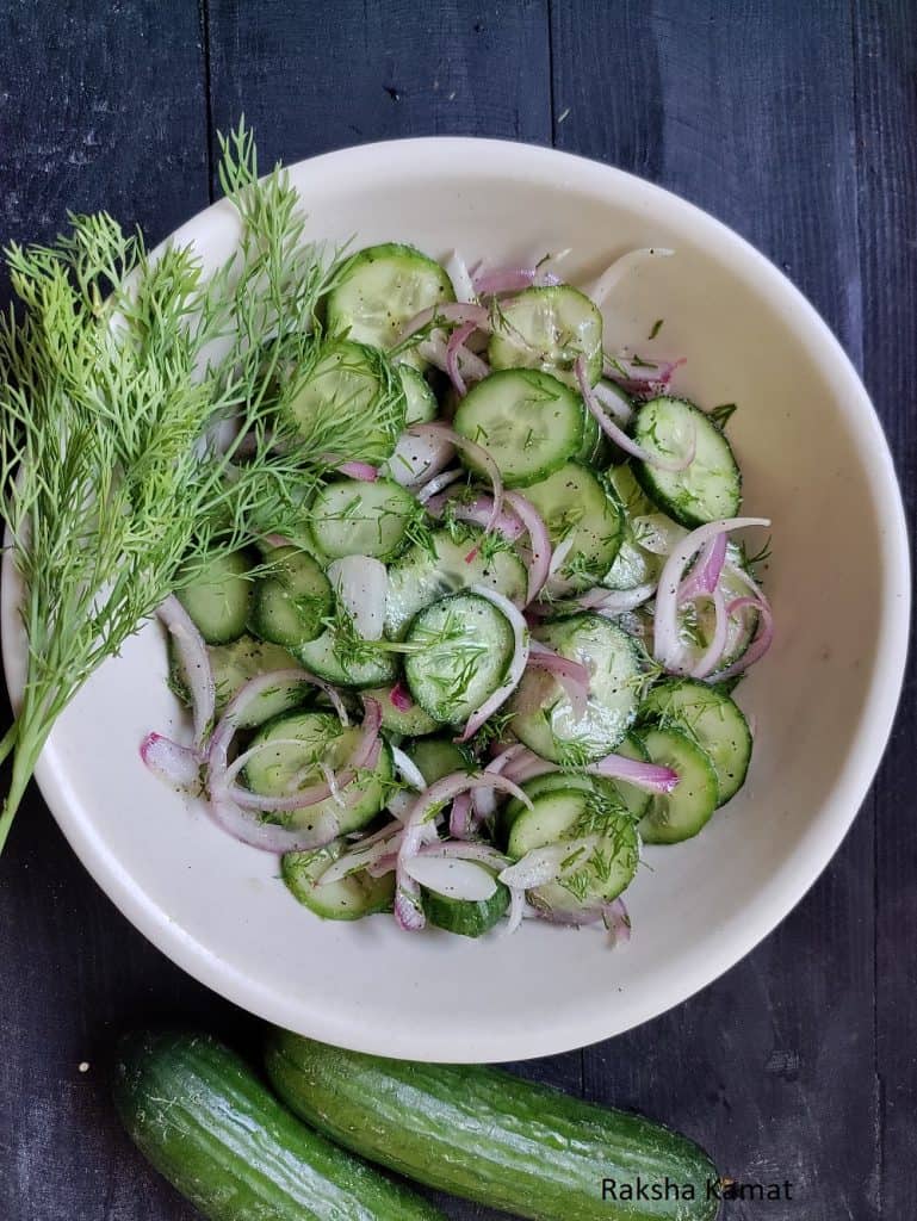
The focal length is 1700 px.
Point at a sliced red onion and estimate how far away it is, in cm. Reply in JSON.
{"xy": [313, 792], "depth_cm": 45.7}
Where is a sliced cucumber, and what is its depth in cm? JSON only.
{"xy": [603, 693], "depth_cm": 45.1}
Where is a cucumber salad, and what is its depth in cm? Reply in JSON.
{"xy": [478, 614], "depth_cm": 44.2}
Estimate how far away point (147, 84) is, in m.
0.490
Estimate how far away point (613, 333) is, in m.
0.474
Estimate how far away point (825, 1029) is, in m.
0.523
